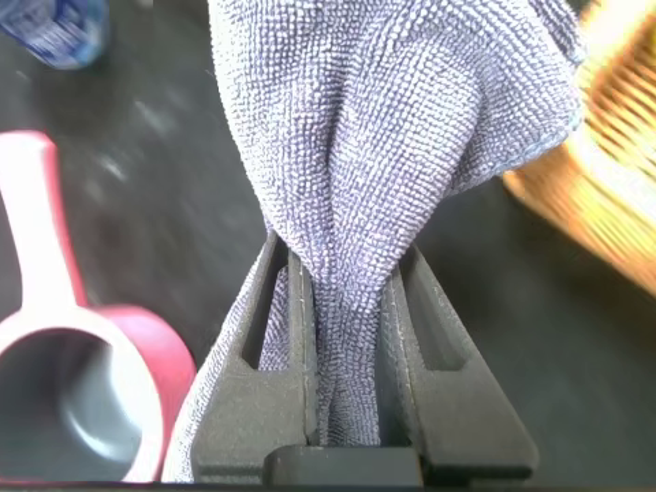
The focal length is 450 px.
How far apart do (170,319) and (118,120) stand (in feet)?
0.358

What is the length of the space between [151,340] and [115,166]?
0.099m

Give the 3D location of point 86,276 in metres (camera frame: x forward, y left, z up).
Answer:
(0.230, 0.129, -0.016)

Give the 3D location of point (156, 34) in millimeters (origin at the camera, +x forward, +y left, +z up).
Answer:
(231, 91, 112)

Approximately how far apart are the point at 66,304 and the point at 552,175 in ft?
0.667

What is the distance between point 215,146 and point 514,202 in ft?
0.490

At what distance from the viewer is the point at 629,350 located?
0.207 m

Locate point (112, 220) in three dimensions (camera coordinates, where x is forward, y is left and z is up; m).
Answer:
(0.230, 0.115, 0.013)

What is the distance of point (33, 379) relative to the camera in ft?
0.665

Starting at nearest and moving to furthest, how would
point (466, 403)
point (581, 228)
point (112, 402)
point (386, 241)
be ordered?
point (466, 403), point (386, 241), point (581, 228), point (112, 402)

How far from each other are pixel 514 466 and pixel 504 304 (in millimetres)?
148

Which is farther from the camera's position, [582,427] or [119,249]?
[119,249]

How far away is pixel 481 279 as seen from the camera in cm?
21.4

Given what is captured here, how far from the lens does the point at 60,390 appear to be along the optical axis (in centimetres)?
22.2

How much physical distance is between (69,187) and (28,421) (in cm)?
12.0

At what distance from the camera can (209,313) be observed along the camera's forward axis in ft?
0.735

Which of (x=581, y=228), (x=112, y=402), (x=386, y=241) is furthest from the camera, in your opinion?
(x=112, y=402)

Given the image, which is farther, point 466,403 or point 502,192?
point 502,192

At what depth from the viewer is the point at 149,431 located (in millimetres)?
169

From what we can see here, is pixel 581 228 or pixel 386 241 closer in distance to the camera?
pixel 386 241

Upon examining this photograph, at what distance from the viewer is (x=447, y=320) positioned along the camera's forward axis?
0.327ft

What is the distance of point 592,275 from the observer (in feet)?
0.686

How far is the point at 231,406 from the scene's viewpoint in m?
0.079
